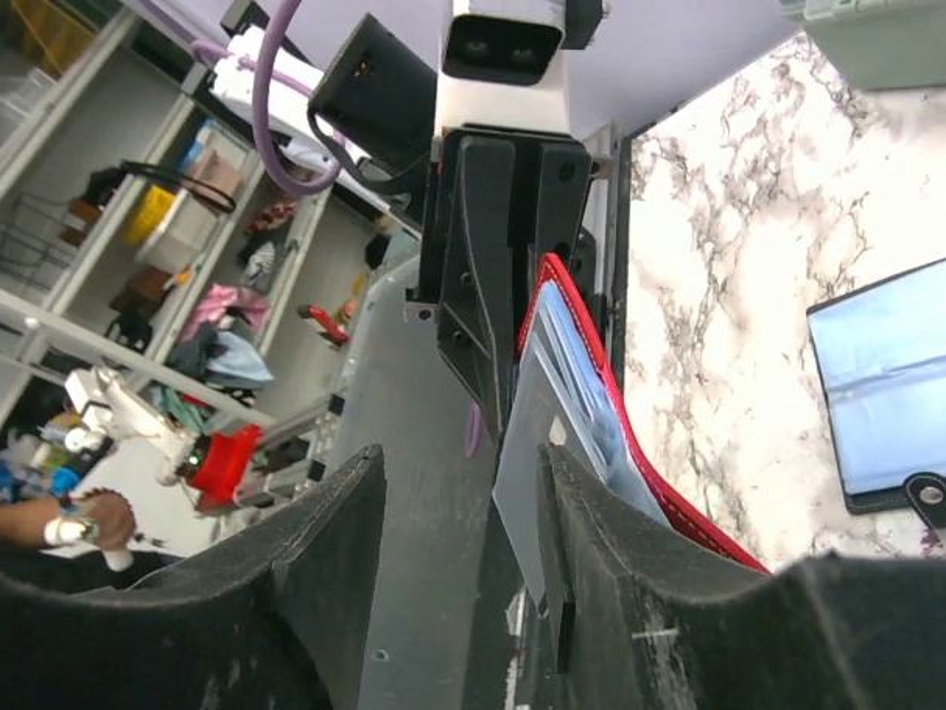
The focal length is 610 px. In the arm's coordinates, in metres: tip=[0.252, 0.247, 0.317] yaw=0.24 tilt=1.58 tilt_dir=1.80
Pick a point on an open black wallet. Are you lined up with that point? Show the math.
Open black wallet: at (903, 397)
Going straight down, the gripper lands at: (883, 687)
Gap right in the image ≈ 0.075 m
Gap up in the image ≈ 0.146 m
Image right, in the arm's axes = (cos(yaw), sin(yaw)) = (cos(0.24), sin(0.24)) = (0.971, 0.238)
Image up, in the arm's axes = (-sin(yaw), cos(yaw)) = (-0.238, 0.971)
Move = gap right × image right + gap up × image up = 0.075 × (0.971, 0.238) + 0.146 × (-0.238, 0.971) = (0.038, 0.160) m
New position = tip + move = (0.252, 0.247) + (0.038, 0.160) = (0.290, 0.407) m
Distance to move = √(0.038² + 0.160²) = 0.164 m
Lined up (within 0.02 m)? 0.164 ≥ 0.02, so no
